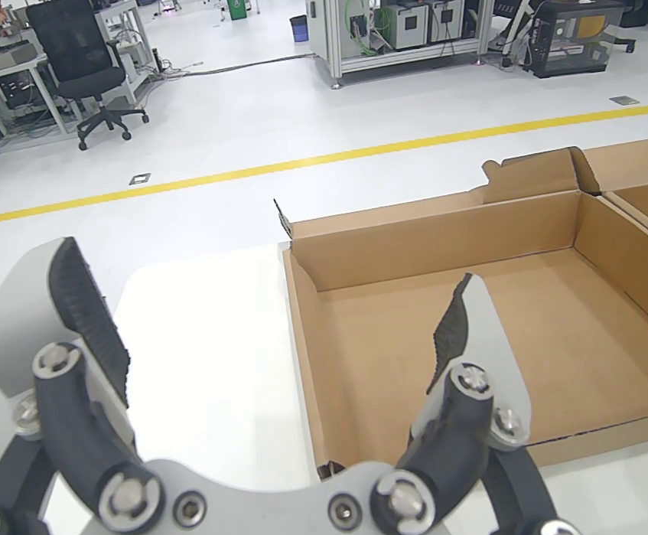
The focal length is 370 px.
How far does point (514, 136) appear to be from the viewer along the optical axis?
210.0cm

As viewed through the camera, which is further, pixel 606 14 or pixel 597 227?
pixel 606 14

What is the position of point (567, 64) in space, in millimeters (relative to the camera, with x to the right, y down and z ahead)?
(1718, -1430, 2697)

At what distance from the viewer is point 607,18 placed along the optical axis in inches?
101.32

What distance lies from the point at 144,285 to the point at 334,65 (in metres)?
2.856

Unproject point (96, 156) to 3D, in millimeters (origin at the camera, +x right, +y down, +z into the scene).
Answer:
(-1682, -825, 2454)

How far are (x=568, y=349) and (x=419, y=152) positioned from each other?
187.2 centimetres

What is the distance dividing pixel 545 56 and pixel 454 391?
130.10 inches

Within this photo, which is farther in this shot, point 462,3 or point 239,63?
point 239,63

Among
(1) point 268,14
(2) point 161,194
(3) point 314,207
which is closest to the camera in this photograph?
(3) point 314,207

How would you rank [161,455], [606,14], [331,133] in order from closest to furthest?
[161,455] → [331,133] → [606,14]

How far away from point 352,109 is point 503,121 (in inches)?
36.52

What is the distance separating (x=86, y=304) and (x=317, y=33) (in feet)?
11.033

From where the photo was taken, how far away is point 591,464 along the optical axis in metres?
0.274

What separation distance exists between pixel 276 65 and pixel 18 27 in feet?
8.053

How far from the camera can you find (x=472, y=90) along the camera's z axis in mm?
2598

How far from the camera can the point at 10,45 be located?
2.675 metres

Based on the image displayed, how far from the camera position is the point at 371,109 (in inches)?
99.19

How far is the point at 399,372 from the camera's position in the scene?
0.336m

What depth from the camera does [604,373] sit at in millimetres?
323

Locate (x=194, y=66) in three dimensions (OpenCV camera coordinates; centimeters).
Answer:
(-139.9, -220.6, 375.3)

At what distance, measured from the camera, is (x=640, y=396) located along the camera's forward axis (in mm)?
304
